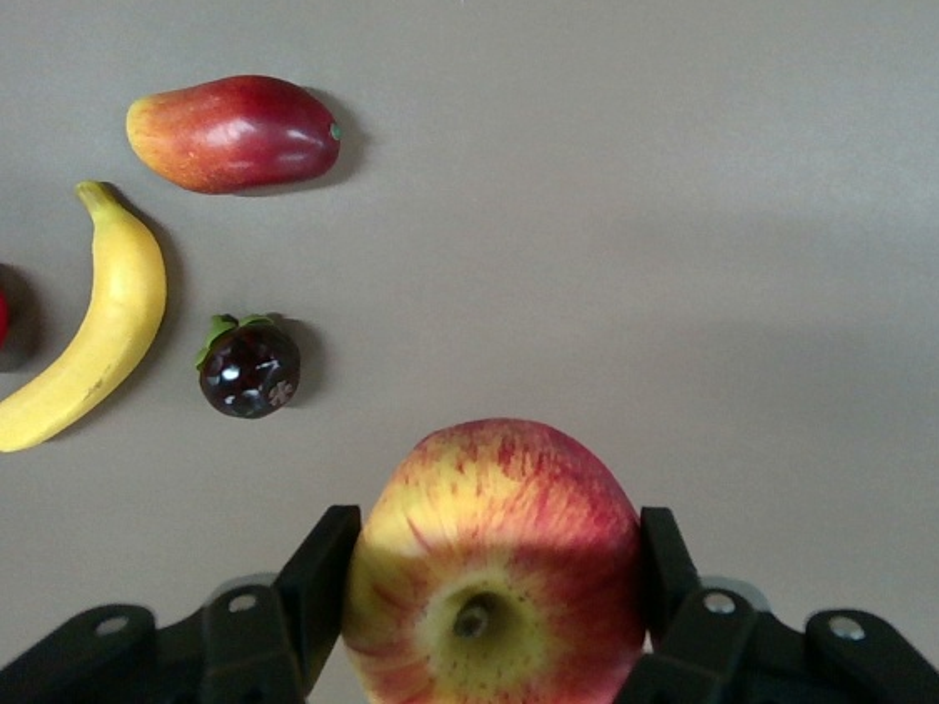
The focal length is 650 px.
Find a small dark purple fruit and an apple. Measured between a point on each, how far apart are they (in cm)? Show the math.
Small dark purple fruit: pixel (251, 361), depth ~ 39.2 cm
Apple: pixel (494, 571), depth ~ 12.1 cm
Gap in the image plane ~ 16.8 cm
Depth gap = 39.2 - 12.1 = 27.1 cm
Total distance = sqrt(gap in the image plane**2 + depth gap**2) = sqrt(16.8**2 + 27.1**2) = 31.9 cm
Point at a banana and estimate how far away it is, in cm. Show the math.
Position in the image: (124, 316)
Edges: (55, 434), (132, 214)
Size in pixels = sqrt((132 - 55)**2 + (434 - 214)**2) = 233 px
Real size ~ 15.4 cm
Depth = focal length * real size / size in pixels = 650 * 15.4 / 233 = 43.0 cm
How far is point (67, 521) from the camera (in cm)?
45.9
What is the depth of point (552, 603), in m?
0.122
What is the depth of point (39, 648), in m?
0.099
